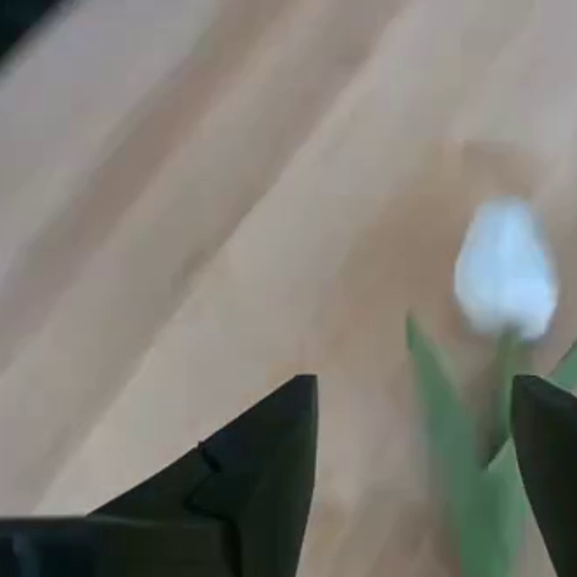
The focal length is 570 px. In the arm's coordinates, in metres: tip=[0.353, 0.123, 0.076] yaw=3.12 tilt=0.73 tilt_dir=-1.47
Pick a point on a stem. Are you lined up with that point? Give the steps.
Stem: pixel (468, 496)
Going straight down, the gripper lands at: (434, 454)
Offset right in the picture: about 0.010 m
Offset up in the picture: about -0.014 m
Picture right, in the arm's axes = (cos(yaw), sin(yaw)) = (cos(3.12), sin(3.12)) = (-1.000, 0.022)
Picture up, in the arm's axes = (-sin(yaw), cos(yaw)) = (-0.022, -1.000)
Move = offset right * picture right + offset up * picture up = 0.010 * (-1.000, 0.022) + (-0.014) * (-0.022, -1.000) = (-0.010, 0.014) m
New position = tip + move = (0.353, 0.123) + (-0.010, 0.014) = (0.343, 0.137) m
Distance to move = sqrt((-0.010)^2 + 0.014^2) = 0.017 m
Lined up (within 0.02 m)? 0.017 < 0.02, so yes
